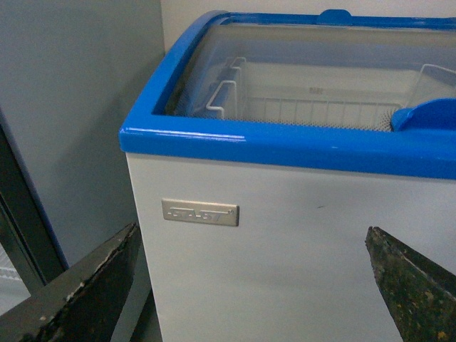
1. Quick question, how long is the metal nameplate? In centimeters, please. Digits only.
7.4
2. Tell me the distance from the viewpoint to the metal nameplate. In centimeters, please. Digits only.
26.9
